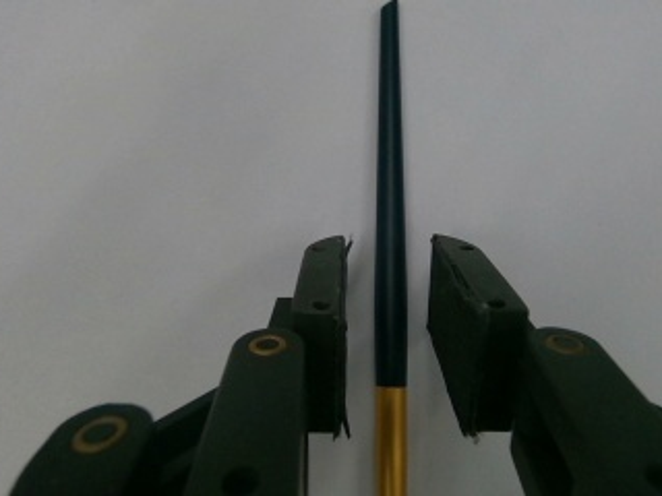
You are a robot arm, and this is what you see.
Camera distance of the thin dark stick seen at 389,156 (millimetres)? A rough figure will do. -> 124 millimeters
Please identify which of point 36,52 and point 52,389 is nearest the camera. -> Point 52,389
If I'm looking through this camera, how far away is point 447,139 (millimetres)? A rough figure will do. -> 126 millimeters
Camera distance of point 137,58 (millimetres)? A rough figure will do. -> 140 millimeters
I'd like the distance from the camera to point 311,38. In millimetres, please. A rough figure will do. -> 136 millimeters
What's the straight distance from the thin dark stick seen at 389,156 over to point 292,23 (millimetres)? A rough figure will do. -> 53 millimeters
